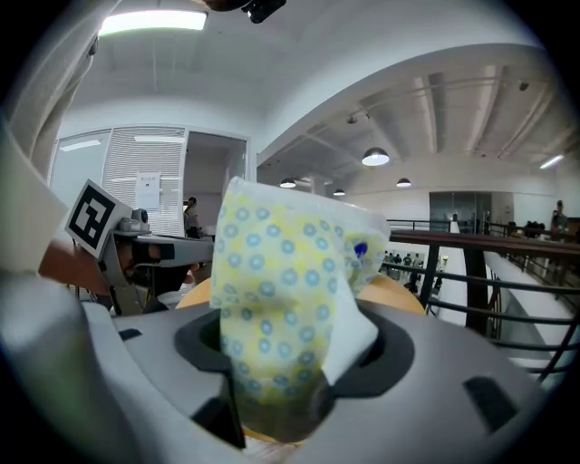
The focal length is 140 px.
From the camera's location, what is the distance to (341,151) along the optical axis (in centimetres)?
367.2

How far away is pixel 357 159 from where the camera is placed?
4.083 metres

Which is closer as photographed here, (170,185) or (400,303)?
(400,303)

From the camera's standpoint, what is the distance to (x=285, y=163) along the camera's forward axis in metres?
4.523

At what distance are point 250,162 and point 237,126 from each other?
1.852ft

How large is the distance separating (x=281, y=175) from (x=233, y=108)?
3254mm

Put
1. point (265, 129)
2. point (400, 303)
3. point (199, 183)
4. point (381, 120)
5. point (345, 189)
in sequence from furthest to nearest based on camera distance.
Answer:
1. point (345, 189)
2. point (199, 183)
3. point (381, 120)
4. point (265, 129)
5. point (400, 303)

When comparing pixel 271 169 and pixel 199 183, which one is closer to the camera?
pixel 199 183

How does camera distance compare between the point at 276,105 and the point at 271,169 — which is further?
the point at 271,169

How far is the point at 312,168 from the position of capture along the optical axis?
4.711m

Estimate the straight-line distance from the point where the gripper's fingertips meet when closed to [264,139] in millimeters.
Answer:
2042

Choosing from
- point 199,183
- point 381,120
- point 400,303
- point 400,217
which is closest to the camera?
point 400,303

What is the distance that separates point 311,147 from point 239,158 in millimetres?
2502

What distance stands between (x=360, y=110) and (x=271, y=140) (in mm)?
1702

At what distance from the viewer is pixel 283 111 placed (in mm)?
1266

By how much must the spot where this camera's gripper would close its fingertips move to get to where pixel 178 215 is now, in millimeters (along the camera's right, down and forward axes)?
(-1230, -213, 1178)

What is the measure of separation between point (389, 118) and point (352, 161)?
2.225m

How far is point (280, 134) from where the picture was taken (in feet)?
4.321

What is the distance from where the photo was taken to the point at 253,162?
173.0cm

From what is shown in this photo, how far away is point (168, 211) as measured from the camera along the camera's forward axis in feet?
3.978

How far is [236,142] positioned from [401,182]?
4.452 meters

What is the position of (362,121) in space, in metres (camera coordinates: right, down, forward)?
(1.583, -2.344, 2.301)

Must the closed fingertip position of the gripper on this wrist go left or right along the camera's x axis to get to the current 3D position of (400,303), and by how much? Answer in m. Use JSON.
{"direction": "right", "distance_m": 0.396}

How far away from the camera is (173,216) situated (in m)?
1.250

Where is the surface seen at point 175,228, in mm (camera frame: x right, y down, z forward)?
(-1275, -7, 1269)

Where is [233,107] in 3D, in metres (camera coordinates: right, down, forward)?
(-0.793, -1.736, 1.470)
